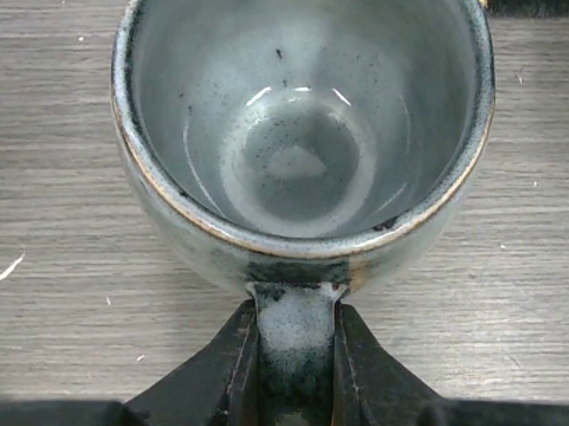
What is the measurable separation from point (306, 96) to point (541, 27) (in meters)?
0.118

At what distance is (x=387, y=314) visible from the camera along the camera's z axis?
0.204 meters

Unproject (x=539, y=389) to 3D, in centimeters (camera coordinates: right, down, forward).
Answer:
(9.9, 6.8, 20.3)

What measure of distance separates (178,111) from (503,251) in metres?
0.137

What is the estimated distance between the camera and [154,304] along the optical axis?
0.671ft

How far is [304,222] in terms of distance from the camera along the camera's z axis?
0.146m

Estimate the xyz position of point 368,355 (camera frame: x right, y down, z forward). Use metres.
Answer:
(0.016, 0.027, 0.100)

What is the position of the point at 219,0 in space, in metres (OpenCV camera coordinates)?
(-0.015, -0.049, 0.130)

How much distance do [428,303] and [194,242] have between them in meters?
0.124

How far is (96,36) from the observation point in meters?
0.211

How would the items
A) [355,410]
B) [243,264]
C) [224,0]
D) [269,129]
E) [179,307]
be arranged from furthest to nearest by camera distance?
1. [179,307]
2. [269,129]
3. [224,0]
4. [243,264]
5. [355,410]

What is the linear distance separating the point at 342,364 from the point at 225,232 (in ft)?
0.107

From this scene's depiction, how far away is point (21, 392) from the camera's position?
0.665 ft

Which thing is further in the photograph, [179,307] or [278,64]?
[179,307]

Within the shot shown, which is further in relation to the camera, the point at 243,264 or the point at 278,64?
the point at 278,64

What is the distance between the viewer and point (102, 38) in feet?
0.691

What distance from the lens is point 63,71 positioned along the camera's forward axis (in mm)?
210

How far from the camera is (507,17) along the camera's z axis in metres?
0.211

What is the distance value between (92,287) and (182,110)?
100mm

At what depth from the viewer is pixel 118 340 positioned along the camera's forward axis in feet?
0.668

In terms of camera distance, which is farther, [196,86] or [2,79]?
[2,79]

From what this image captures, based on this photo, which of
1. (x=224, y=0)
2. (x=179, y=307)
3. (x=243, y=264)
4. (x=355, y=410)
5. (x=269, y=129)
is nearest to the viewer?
(x=355, y=410)

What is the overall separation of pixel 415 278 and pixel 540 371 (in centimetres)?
6.1
